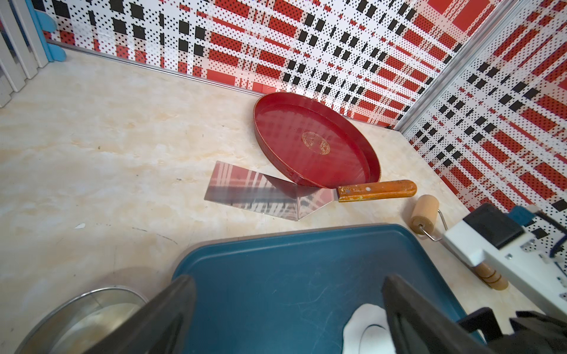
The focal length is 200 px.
further back: pixel (192, 325) or pixel (200, 220) = pixel (200, 220)
extra camera distance pixel (116, 48) compared to pixel (239, 190) = 11.3 cm
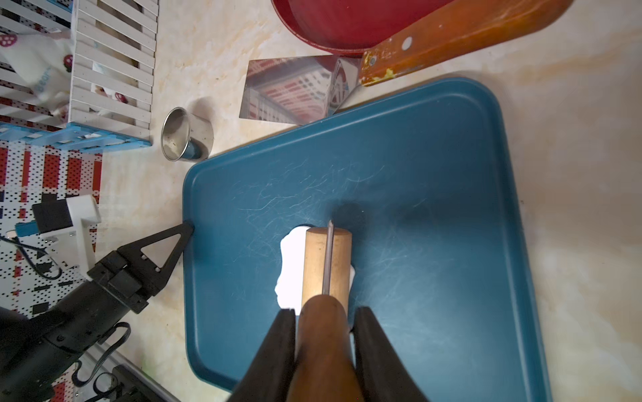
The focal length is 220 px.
further back: pixel (275, 185) or pixel (139, 38) = pixel (139, 38)
extra camera distance pixel (310, 102) compared to pixel (500, 231) = 8.0 cm
